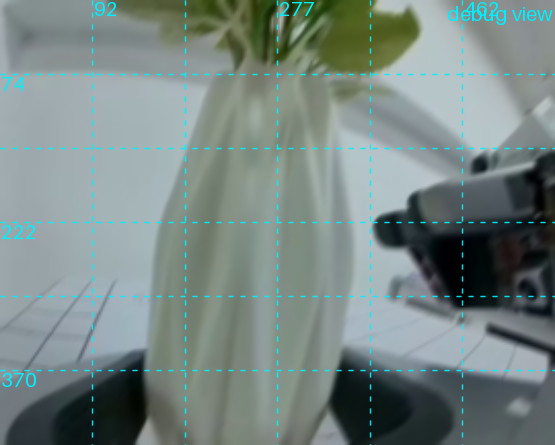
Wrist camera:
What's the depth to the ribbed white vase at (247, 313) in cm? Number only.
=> 5.6
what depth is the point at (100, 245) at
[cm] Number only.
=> 51.1
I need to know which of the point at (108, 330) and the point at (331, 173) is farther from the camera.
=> point at (108, 330)
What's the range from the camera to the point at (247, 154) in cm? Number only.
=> 6.2
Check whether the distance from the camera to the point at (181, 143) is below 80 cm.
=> yes
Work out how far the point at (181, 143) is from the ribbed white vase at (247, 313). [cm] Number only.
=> 65.7
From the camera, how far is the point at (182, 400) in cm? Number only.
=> 5.3
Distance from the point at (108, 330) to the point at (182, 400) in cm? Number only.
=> 28.7
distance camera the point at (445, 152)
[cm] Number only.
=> 121.2
